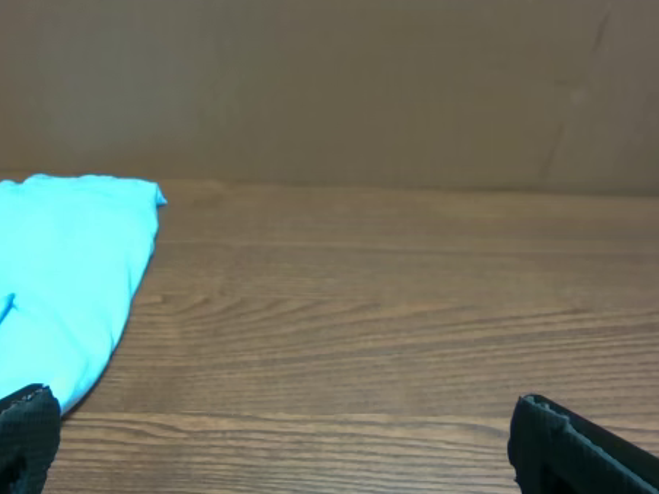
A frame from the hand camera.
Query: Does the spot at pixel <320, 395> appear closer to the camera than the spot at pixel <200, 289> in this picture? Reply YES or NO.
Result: YES
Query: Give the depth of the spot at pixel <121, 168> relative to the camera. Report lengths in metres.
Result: 0.579
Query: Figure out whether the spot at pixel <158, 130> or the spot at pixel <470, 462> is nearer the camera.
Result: spot at pixel <470, 462>
